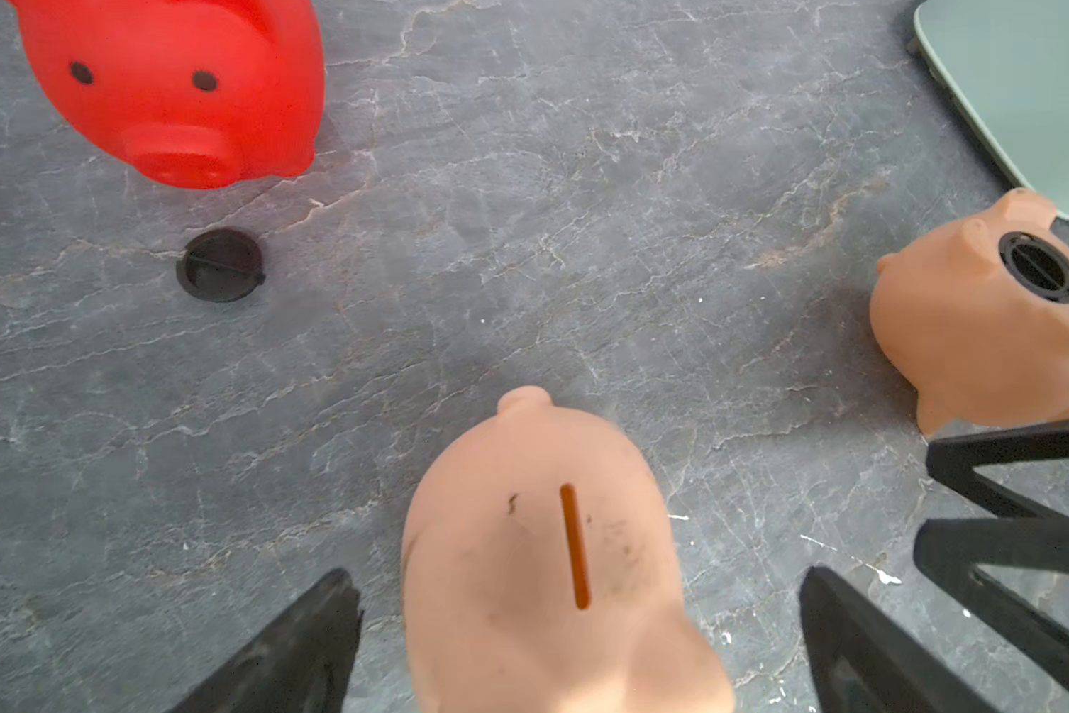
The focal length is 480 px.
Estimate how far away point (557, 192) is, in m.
0.301
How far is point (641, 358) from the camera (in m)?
0.278
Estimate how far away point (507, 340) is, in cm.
26.0
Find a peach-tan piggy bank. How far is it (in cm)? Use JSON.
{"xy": [555, 640], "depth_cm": 12.9}
